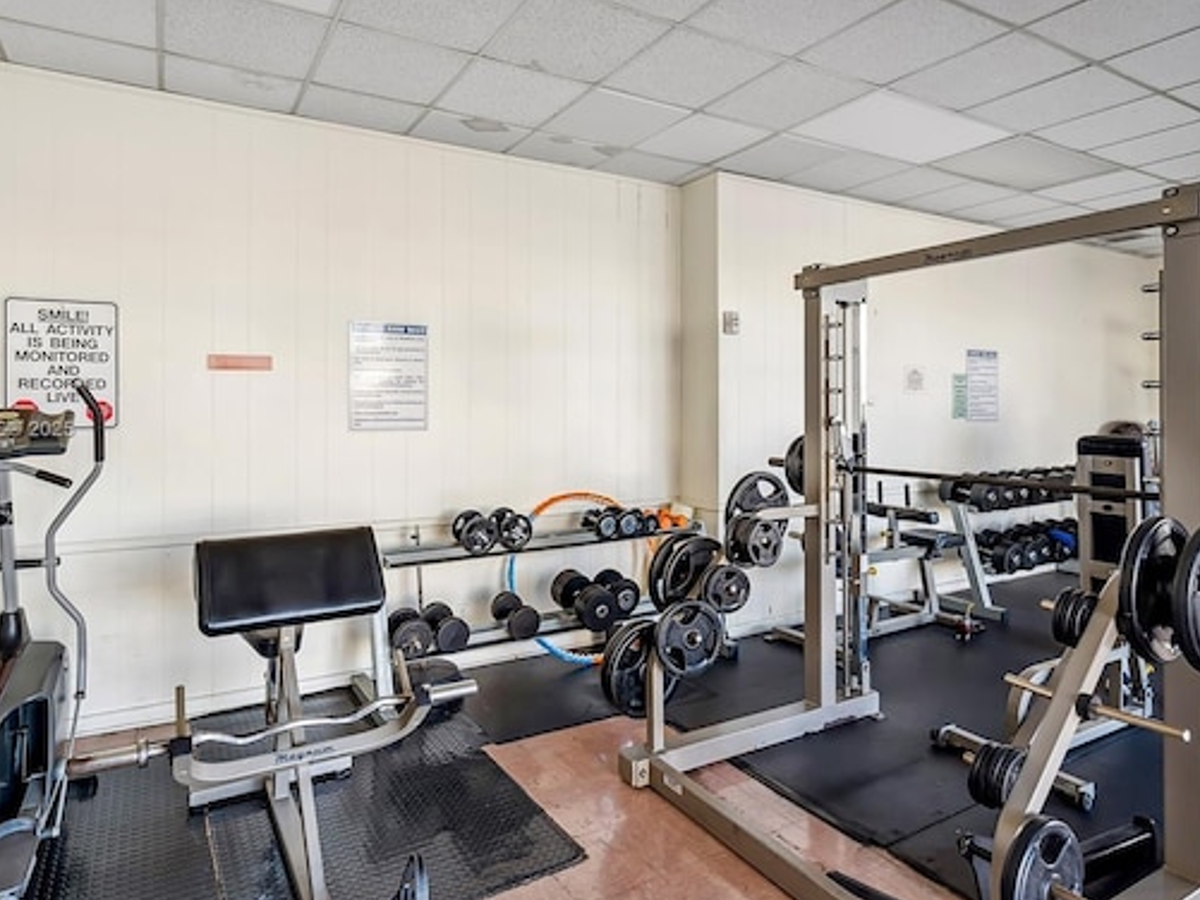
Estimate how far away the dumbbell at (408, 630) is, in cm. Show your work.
Edge pixels: (410, 607), (410, 659)
Real size ≈ 23.7 cm
Size in the image = 659 - 607 = 52 px
Focal length ≈ 740 px
Depth = focal length · real size / size in the image = 740 · 23.7 / 52 = 337.3 cm
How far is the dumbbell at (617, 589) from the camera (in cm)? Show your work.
Edge pixels: (602, 569), (633, 613)
Real size ≈ 27.7 cm
Size in the image = √((633 - 602)² + (613 - 569)²) = 54 px
Depth = focal length · real size / size in the image = 740 · 27.7 / 54 = 379.6 cm
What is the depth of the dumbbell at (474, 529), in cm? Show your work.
Edge pixels: (450, 532), (497, 532)
Real size ≈ 22.7 cm
Size in the image = 497 - 450 = 47 px
Depth = focal length · real size / size in the image = 740 · 22.7 / 47 = 357.4 cm
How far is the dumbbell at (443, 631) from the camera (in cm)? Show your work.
Edge pixels: (438, 601), (457, 652)
Real size ≈ 25.2 cm
Size in the image = √((457 - 438)² + (652 - 601)²) = 54 px
Depth = focal length · real size / size in the image = 740 · 25.2 / 54 = 345.3 cm
